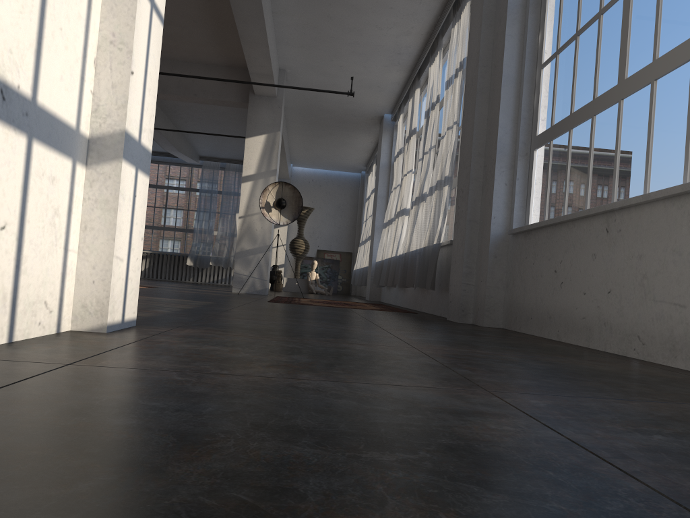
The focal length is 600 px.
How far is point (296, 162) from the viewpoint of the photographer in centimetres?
1857

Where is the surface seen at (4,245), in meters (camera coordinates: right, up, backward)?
(-1.08, 0.08, -1.76)

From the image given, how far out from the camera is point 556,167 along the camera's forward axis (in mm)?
4690

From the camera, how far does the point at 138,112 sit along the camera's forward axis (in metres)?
2.50

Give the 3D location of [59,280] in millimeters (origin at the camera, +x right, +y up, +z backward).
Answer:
(-1131, -30, -2172)

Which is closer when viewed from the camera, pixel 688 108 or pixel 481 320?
pixel 688 108

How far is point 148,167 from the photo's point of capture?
2718mm

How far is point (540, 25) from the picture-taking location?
5283 mm

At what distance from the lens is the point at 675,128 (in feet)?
10.4

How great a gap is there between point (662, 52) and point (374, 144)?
12.3 meters

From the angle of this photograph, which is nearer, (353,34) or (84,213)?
(84,213)

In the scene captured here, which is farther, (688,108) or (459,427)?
(688,108)

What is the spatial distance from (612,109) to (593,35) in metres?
0.71

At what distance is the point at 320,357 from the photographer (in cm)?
210

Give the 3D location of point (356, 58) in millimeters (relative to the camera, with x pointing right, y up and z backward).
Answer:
(-236, 3473, -9707)

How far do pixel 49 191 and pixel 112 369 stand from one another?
2.84 feet

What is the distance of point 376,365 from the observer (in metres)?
1.99

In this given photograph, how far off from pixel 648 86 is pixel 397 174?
8245 mm

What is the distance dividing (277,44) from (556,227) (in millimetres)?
6688

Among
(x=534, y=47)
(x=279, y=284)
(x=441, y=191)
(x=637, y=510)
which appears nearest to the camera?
(x=637, y=510)

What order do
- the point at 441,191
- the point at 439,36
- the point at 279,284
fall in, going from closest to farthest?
1. the point at 441,191
2. the point at 439,36
3. the point at 279,284

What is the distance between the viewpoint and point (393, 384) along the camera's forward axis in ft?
5.30

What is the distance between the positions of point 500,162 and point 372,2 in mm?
3702
